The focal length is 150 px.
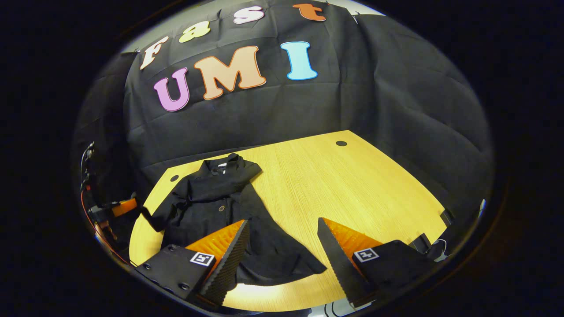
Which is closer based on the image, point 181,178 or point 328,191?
point 328,191

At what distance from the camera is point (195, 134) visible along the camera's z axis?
76.6cm

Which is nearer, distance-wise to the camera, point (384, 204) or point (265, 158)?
point (384, 204)

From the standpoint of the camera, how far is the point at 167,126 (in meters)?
0.698

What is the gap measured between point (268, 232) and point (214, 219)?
0.164 meters

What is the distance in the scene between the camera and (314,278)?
8.12 inches

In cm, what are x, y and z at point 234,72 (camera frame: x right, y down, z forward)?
(-23.4, -59.3, 56.7)

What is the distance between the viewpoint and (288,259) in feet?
0.836

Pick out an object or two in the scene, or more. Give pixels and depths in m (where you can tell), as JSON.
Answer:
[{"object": "sleeve", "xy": [155, 218]}, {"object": "table", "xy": [343, 185], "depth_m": 0.414}, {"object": "jacket", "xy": [211, 198], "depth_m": 0.429}]

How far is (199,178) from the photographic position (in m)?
0.527

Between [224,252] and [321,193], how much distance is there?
355 mm

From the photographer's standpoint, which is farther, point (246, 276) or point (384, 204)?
point (384, 204)

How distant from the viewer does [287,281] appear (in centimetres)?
20.9

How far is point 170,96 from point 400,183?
125.5 centimetres

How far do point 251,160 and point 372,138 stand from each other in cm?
82.5

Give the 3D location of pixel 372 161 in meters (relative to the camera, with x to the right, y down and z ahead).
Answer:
(0.372, -0.049, 0.492)

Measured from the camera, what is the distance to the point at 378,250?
0.067 m

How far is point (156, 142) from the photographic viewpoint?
29.11 inches
